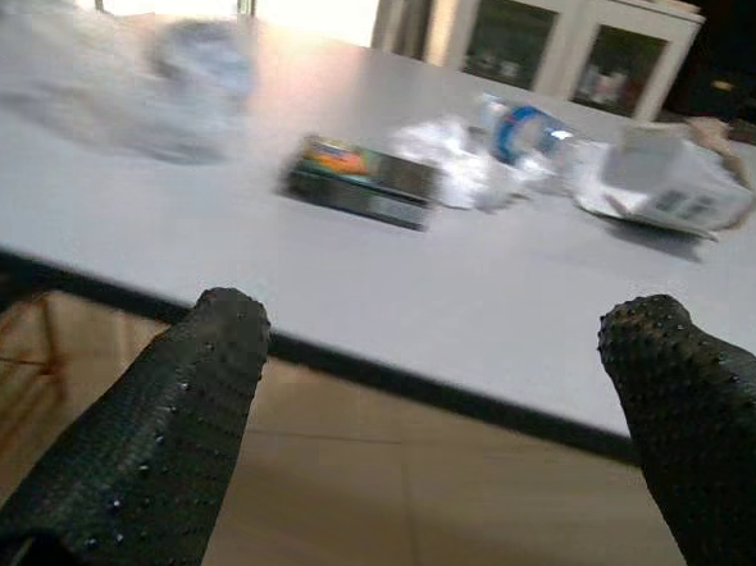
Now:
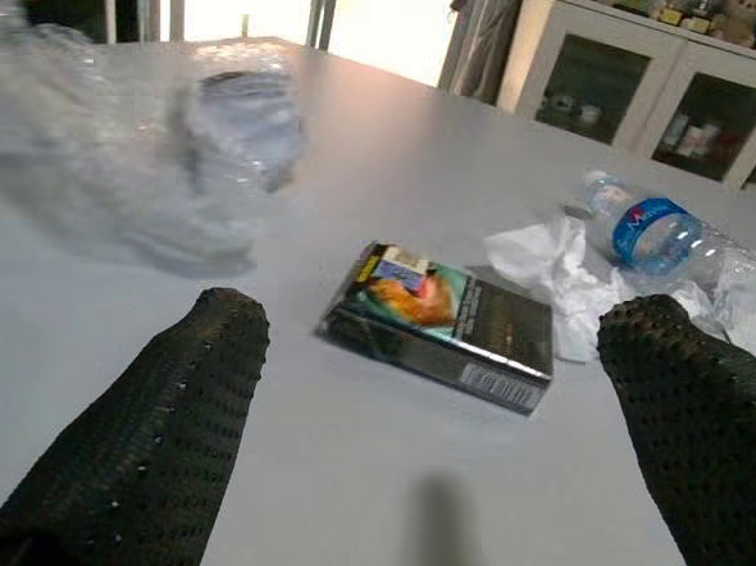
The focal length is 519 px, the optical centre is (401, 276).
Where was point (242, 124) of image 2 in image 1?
[207, 60]
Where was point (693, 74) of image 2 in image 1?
[598, 27]
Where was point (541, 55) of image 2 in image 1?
[460, 16]
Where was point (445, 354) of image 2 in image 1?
[361, 192]
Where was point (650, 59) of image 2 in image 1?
[557, 14]
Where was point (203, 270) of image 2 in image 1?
[190, 161]
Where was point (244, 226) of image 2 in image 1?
[218, 127]
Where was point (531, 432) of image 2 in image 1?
[419, 238]
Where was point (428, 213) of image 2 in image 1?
[354, 129]
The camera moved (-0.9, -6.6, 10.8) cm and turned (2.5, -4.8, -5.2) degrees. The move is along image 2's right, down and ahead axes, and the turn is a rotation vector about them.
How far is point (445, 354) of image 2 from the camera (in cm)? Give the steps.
Match in image 1: (361, 192)
Lens distortion: small
Corrected for the turn = (361, 192) rotated by (-2.5, 4.8, 5.2) degrees = (411, 214)
Disparity in y = 214 − 354 = -140 px
Pixels from centre = 214 − 276 = -62 px
Depth = (focal length × move down − pixels from centre × move ahead) ÷ disparity = (519 × (-6.6) − (-62) × 10.8) ÷ (-140) = (-3425.4 − (-669.6)) ÷ (-140) = -2755.8 ÷ (-140) = 19.7 cm
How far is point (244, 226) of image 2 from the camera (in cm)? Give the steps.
Match in image 1: (218, 127)
Lens distortion: small
Corrected for the turn = (218, 127) rotated by (-2.5, 4.8, 5.2) degrees = (280, 141)
Disparity in y = 141 − 226 = -85 px
Pixels from centre = 141 − 276 = -135 px
Depth = (focal length × move down − pixels from centre × move ahead) ÷ disparity = (519 × (-6.6) − (-135) × 10.8) ÷ (-85) = (-3425.4 − (-1458)) ÷ (-85) = -1967.4 ÷ (-85) = 23.1 cm
